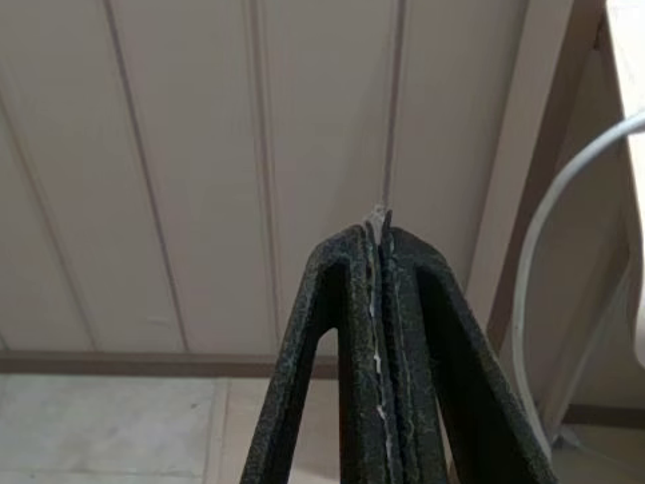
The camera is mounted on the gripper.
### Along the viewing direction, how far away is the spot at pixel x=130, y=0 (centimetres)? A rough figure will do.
That's 69 centimetres.

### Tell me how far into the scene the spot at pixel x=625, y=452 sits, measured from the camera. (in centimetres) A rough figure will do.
I'd say 104 centimetres.

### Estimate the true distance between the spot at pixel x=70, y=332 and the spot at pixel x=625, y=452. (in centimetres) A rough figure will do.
Roughly 69 centimetres.

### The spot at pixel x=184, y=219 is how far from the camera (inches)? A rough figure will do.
35 inches or so.

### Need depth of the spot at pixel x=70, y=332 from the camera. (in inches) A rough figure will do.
Looks like 41 inches.

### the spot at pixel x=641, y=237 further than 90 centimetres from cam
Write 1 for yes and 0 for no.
0

